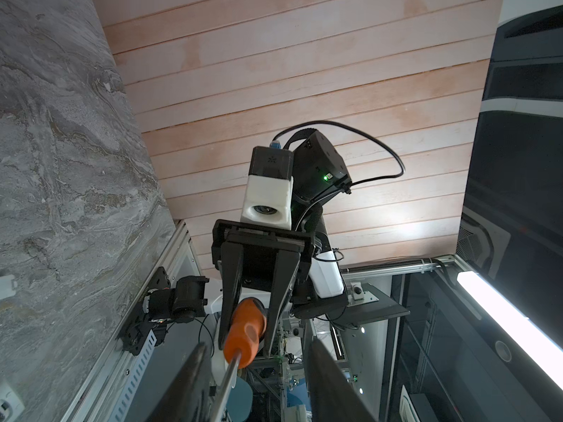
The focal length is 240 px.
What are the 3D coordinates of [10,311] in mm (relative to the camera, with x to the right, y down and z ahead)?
(-331, 115, 256)

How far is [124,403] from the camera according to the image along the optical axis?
410mm

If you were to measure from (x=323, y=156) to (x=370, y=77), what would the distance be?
0.529 meters

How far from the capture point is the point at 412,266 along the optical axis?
2.892ft

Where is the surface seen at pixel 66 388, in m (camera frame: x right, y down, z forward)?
(-0.314, 0.242, 0.310)

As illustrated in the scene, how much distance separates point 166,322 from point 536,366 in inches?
34.17

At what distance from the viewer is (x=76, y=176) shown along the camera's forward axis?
0.381 m

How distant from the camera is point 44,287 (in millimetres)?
300

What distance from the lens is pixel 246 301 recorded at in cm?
19.6

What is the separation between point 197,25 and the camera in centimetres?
58.2

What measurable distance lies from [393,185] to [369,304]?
0.377 m

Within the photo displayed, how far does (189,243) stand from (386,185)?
0.683 metres

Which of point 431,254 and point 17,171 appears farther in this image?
point 431,254

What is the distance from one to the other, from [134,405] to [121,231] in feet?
1.076

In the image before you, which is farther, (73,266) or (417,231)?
(417,231)

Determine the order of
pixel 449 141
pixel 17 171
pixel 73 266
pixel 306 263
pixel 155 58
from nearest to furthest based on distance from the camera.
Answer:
pixel 306 263, pixel 17 171, pixel 73 266, pixel 155 58, pixel 449 141

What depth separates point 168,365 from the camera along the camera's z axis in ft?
1.884

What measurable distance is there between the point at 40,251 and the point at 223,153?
49.6 centimetres

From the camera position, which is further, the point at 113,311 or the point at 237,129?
the point at 237,129

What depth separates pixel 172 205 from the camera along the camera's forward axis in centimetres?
77.5

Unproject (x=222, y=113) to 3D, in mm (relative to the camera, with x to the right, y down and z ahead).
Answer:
(-171, -259, 671)

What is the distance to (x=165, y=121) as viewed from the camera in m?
0.664

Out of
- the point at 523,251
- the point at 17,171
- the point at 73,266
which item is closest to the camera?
the point at 17,171
